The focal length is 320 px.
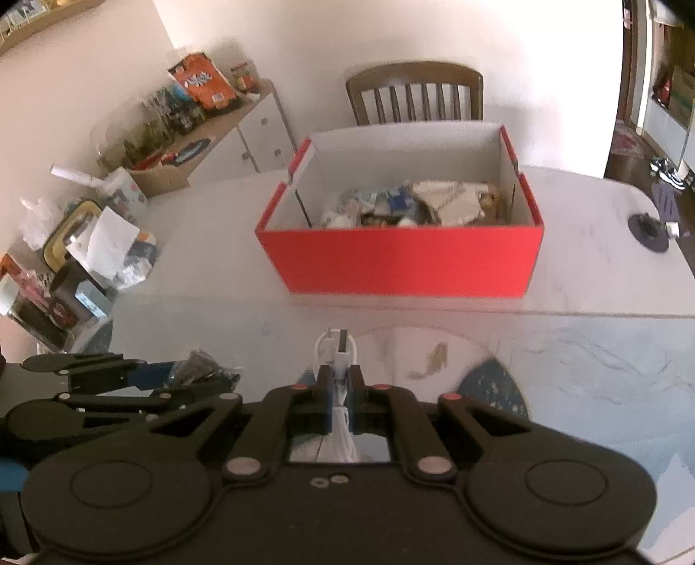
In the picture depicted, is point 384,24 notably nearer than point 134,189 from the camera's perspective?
No

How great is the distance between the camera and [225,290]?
43.8 centimetres

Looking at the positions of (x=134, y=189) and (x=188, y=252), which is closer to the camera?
(x=188, y=252)

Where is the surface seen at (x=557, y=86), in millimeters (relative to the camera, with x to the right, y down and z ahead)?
(739, -718, 735)

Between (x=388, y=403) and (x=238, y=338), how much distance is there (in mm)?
326

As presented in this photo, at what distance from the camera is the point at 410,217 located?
32.9cm

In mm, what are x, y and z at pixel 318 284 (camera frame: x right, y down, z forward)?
(-25, -15, 374)

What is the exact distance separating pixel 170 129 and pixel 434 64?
89.4cm

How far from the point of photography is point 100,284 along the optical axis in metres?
0.498

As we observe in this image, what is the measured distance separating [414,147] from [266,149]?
77.2 centimetres

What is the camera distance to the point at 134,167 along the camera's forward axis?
29.74 inches

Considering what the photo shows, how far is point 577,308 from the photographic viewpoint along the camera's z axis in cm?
29.2

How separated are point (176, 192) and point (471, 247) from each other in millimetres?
698

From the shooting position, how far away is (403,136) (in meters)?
0.402

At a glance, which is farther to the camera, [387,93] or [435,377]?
[387,93]

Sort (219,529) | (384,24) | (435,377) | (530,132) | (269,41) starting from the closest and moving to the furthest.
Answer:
(219,529) < (435,377) < (384,24) < (269,41) < (530,132)

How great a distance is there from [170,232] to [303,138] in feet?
2.692

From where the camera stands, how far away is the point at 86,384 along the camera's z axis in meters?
0.168

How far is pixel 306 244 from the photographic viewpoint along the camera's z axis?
31.4 cm

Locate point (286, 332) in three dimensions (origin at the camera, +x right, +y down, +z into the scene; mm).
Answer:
(-63, 40, 372)

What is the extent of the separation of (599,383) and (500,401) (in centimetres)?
11.4

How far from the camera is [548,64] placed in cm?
68.5

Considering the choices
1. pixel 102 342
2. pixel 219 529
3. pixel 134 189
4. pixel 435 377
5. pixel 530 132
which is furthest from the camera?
pixel 530 132
